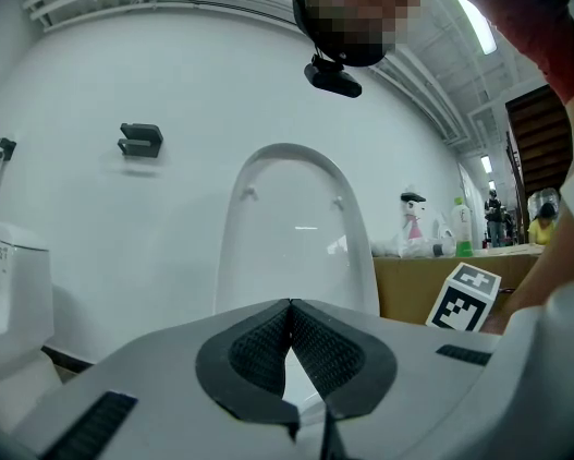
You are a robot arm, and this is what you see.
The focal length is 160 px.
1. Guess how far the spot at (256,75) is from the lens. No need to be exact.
About 31 inches.
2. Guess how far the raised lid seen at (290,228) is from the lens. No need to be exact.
About 17 inches.
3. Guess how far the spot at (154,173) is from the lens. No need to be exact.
About 22 inches.
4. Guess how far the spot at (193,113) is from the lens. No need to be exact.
About 25 inches.
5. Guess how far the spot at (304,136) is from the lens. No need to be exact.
About 34 inches.
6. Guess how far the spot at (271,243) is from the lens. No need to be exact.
About 16 inches.
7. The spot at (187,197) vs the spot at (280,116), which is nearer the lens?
The spot at (187,197).
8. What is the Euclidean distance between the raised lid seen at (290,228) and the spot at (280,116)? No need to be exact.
About 30 inches.
